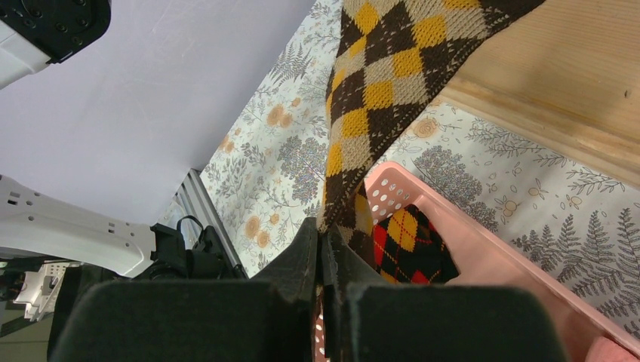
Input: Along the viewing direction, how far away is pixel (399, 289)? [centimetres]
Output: Somewhere near 3.3 centimetres.
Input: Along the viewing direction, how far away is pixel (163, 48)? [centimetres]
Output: Somewhere near 62.4 centimetres.
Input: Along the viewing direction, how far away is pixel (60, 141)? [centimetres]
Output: Somewhere near 62.1 centimetres.
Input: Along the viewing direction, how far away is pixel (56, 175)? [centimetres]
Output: Somewhere near 64.8 centimetres.
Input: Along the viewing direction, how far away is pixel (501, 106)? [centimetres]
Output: Somewhere near 30.6 centimetres.
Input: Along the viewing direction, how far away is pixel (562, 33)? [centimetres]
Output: Somewhere near 33.7 centimetres.
